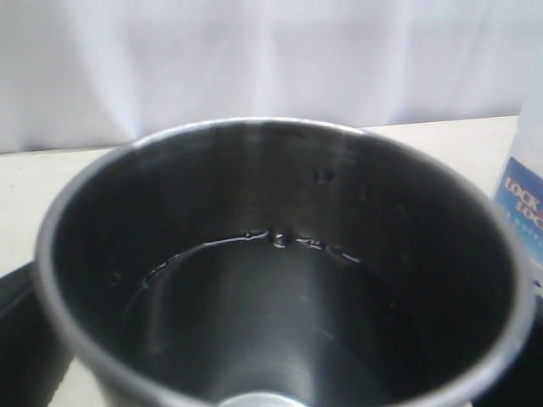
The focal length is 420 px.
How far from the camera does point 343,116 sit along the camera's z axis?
0.48m

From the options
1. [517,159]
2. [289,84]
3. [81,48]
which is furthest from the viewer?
[289,84]

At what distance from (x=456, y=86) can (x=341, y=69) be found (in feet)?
0.52

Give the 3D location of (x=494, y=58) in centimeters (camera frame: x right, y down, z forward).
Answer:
(26.5, -14.9, 49.9)

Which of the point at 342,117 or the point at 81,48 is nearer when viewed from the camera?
the point at 81,48

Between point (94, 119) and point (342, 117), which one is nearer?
point (94, 119)

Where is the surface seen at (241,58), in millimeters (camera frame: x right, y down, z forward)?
(-28, -122, 407)

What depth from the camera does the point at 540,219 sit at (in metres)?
0.16

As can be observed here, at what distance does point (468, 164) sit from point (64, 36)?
1.281 feet

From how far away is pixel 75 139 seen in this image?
39.7 cm

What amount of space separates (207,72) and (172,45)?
0.132 feet

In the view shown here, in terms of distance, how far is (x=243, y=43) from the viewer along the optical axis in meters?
0.40

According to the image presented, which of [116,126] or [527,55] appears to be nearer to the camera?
[116,126]

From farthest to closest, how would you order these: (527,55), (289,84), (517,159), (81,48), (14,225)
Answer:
(527,55), (289,84), (81,48), (14,225), (517,159)

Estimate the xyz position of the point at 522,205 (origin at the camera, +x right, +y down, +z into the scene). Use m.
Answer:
(0.101, 0.008, 0.170)

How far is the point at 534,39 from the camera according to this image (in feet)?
1.65

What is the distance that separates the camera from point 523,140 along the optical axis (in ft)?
0.55

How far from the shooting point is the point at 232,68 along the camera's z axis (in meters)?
0.41

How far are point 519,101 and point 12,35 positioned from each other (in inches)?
22.58

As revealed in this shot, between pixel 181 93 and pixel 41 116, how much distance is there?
125mm

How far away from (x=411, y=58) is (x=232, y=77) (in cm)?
20.3

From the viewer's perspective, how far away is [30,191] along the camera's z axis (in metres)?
0.34

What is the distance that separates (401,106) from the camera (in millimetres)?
497
